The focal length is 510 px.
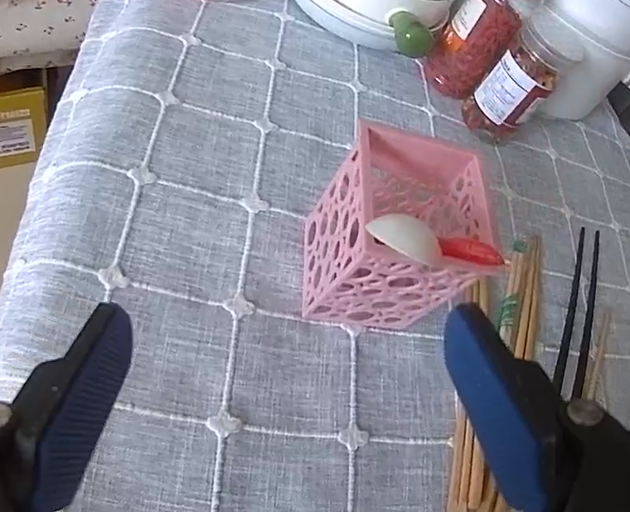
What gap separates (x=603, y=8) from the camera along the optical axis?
0.36 m

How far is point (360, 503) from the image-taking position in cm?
25.1

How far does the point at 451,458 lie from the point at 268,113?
0.26 m

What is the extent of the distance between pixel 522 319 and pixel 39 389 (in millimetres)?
332

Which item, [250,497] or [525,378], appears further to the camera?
[250,497]

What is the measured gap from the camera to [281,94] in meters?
0.37

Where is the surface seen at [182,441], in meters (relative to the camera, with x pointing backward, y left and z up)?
(-0.237, 0.064, -0.094)

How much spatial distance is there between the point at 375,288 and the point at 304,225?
8.5 centimetres

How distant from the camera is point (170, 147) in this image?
1.030ft

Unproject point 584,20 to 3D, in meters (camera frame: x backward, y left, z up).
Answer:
(-0.374, -0.246, 0.199)

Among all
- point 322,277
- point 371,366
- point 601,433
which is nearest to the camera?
point 601,433

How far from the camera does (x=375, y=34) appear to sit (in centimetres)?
40.5

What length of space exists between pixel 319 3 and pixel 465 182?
0.23m

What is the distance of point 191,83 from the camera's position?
34.7 centimetres

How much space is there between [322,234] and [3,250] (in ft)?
1.49

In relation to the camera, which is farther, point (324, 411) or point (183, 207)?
point (183, 207)

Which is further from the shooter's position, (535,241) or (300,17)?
(300,17)

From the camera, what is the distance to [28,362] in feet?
0.74

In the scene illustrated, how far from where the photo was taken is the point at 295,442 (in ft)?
0.84

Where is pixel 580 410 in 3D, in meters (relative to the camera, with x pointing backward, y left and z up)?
(-0.081, -0.048, -0.030)

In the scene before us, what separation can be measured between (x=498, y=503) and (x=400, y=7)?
1.237 feet

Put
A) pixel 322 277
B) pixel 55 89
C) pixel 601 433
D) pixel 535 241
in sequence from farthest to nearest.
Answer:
pixel 55 89 > pixel 535 241 > pixel 322 277 > pixel 601 433

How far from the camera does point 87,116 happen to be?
307 millimetres
